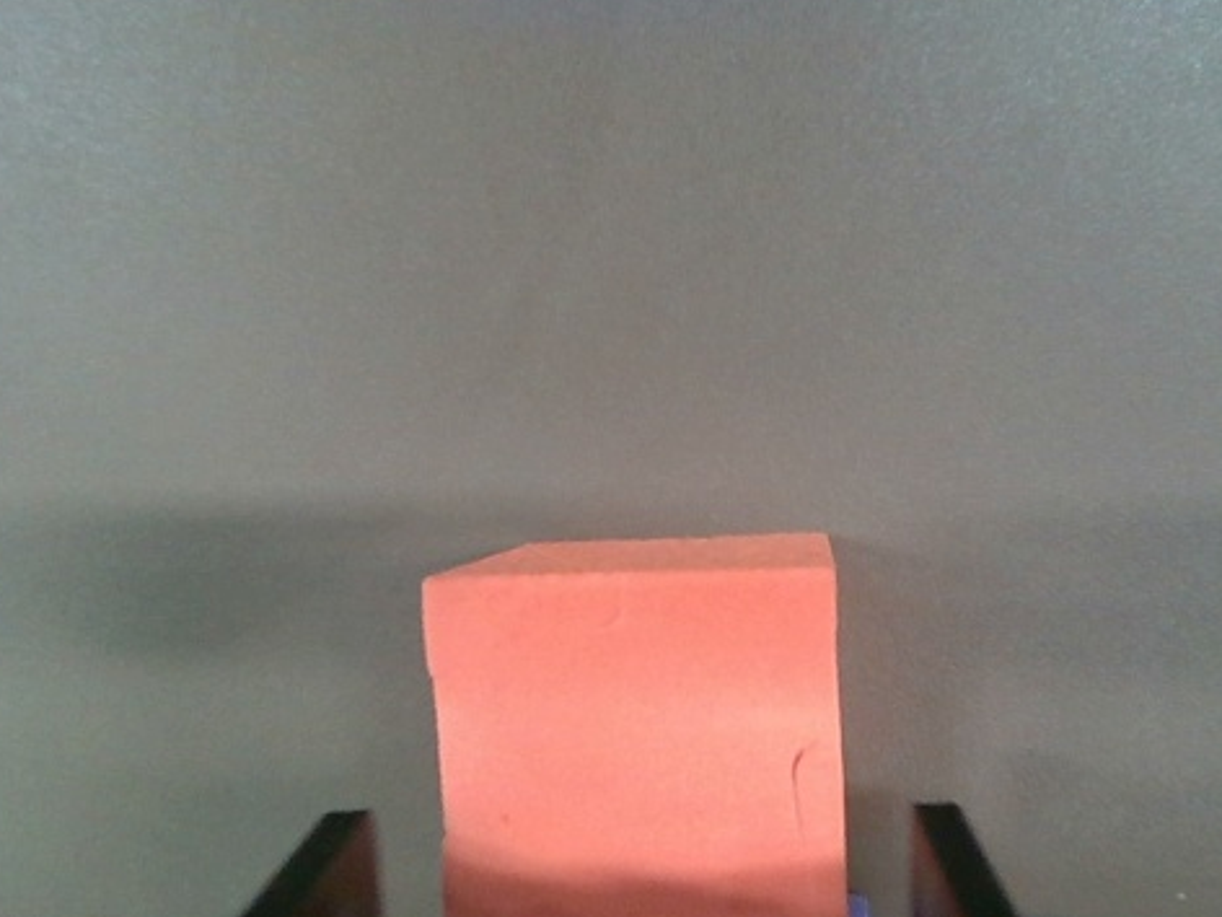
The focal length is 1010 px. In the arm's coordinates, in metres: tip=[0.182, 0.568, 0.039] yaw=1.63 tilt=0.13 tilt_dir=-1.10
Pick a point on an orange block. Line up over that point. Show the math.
Orange block: pixel (635, 773)
Going straight down, the gripper lands at: (647, 827)
Error right in the picture ≈ 0.003 m
Error up in the picture ≈ 0.020 m
Picture right, in the arm's axes = (cos(yaw), sin(yaw)) = (cos(1.63), sin(1.63)) = (-0.059, 0.998)
Picture up, in the arm's axes = (-sin(yaw), cos(yaw)) = (-0.998, -0.059)
Move = error right * picture right + error up * picture up = 0.003 * (-0.059, 0.998) + 0.020 * (-0.998, -0.059) = (-0.020, 0.002) m
Goal = tip + move = (0.182, 0.568) + (-0.020, 0.002) = (0.162, 0.570) m
Distance to move = sqrt((-0.020)^2 + 0.002^2) = 0.02010 m
Lined up before the move (within 0.02 m)? 0.02010 >= 0.02, so no
